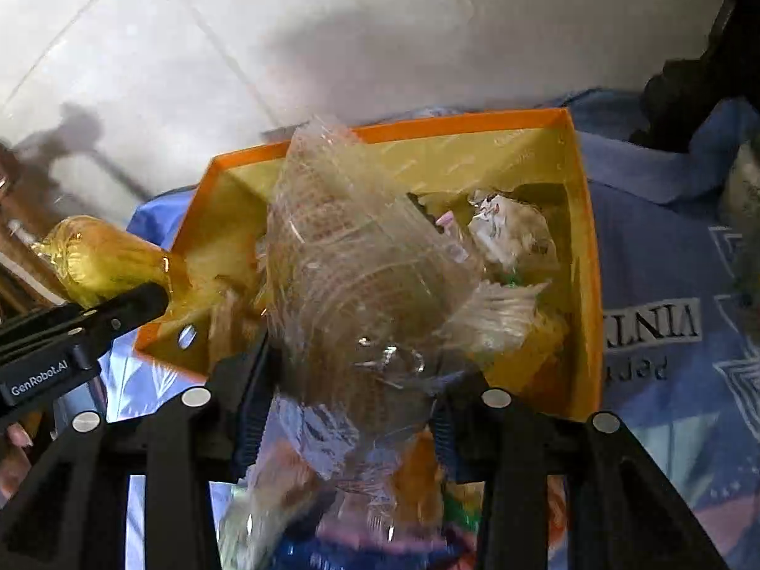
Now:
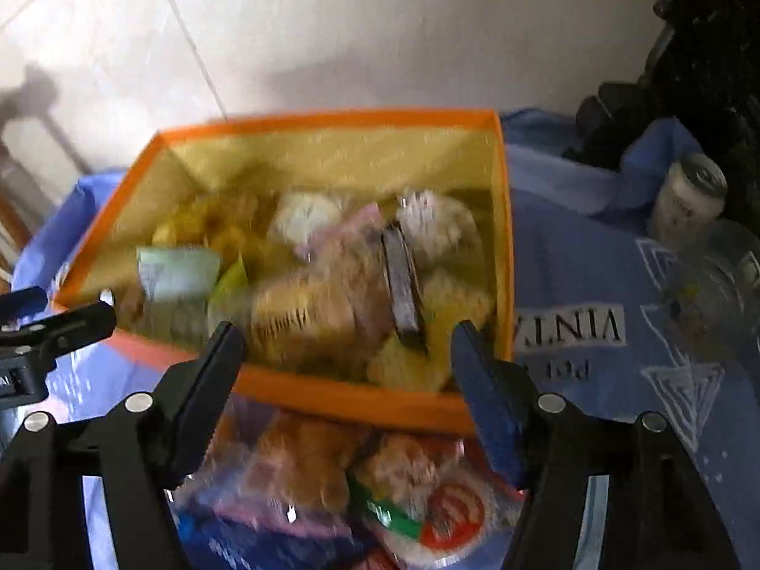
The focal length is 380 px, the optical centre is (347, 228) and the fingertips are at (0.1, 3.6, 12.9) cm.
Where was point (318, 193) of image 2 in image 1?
[390, 202]
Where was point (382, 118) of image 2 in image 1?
[448, 125]
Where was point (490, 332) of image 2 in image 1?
[569, 336]
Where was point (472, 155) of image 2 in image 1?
[544, 153]
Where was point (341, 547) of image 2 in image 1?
[435, 556]
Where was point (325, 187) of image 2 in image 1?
[396, 196]
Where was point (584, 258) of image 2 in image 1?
[661, 252]
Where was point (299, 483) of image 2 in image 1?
[398, 503]
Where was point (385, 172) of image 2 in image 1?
[456, 176]
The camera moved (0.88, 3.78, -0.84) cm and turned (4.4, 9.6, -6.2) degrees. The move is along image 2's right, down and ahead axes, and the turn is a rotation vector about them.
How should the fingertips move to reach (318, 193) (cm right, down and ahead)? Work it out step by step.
In image 1: (390, 202)
Lens distortion: small
Corrected for the turn = (390, 202) rotated by (-4.4, -9.6, 6.2) degrees = (327, 233)
Disparity in y = 233 - 193 = 40 px
Pixels from centre = 233 - 228 = 5 px
Depth = (focal length × move down - pixels from centre × move ahead) / disparity = (380 × 3.78 - 5 × (-0.84)) / 40 = (1436.4 - (-4.2)) / 40 = 1440.6 / 40 = 36.0 cm
Right of the camera = (x - centre x) × depth / focal length = (318 - 347) × 36.0 / 380 = -2.7 cm
Down from the camera = (y - centre y) × depth / focal length = (193 - 228) × 36.0 / 380 = -3.3 cm
From the fingertips = (right, down, depth) - fingertips = (-2.7, -3.3, 36.0) - (0.1, 3.6, 12.9) = (-2.8, -6.9, 23.1) cm
If I closed now, would that point be between the fingertips? no
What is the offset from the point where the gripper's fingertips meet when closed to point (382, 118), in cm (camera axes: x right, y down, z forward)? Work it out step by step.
In image 1: (448, 125)
Lens distortion: small
Corrected for the turn = (448, 125) rotated by (-4.4, -9.6, 6.2) degrees = (390, 166)
Disparity in y = 166 - 118 = 48 px
Pixels from centre = 166 - 228 = -62 px
Depth = (focal length × move down - pixels from centre × move ahead) / disparity = (380 × 3.78 - (-62) × (-0.84)) / 48 = (1436.4 - 52.08) / 48 = 1384.32 / 48 = 28.8 cm
Right of the camera ≈ 2.7 cm
Down from the camera ≈ -8.5 cm
From the fingertips = (right, down, depth) - fingertips = (2.7, -8.5, 28.8) - (0.1, 3.6, 12.9) = (2.6, -12.1, 15.9) cm
If I closed now, would that point be between the fingertips? no
